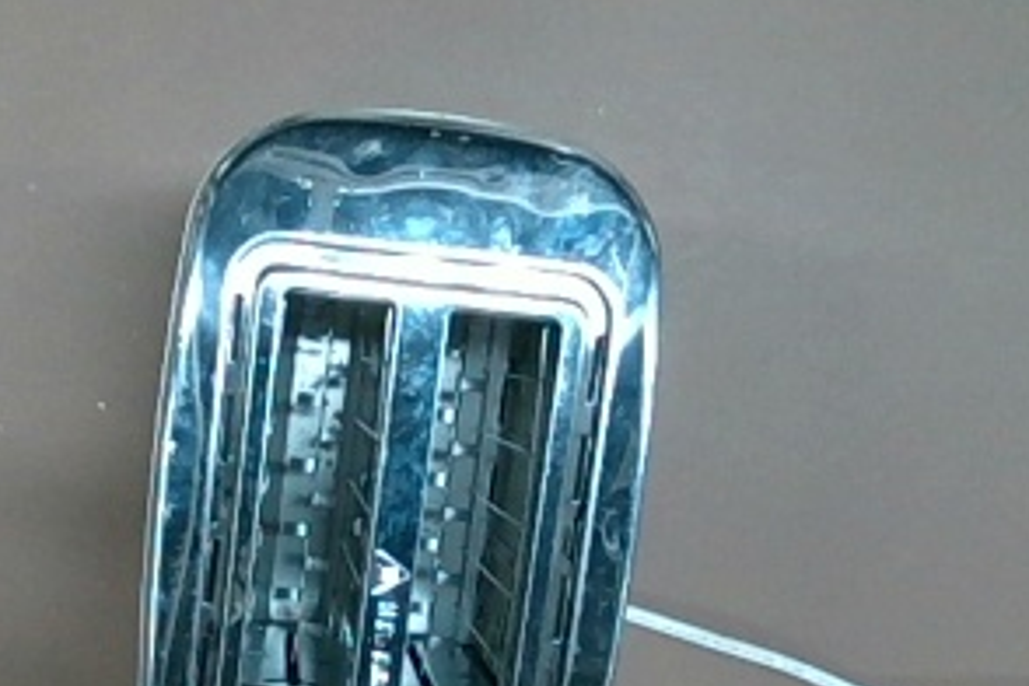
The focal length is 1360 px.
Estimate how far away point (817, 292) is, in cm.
60.2
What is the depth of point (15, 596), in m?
0.610
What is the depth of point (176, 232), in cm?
58.9
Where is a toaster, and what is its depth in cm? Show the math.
Pixel: (400, 544)
Opposite edges: (156, 474), (636, 533)
Size in pixels = sqrt((636 - 156)^2 + (533 - 474)^2) = 484 px
Real size: about 15.3 cm
Depth = focal length * real size / size in pixels = 1360 * 15.3 / 484 = 43.0 cm
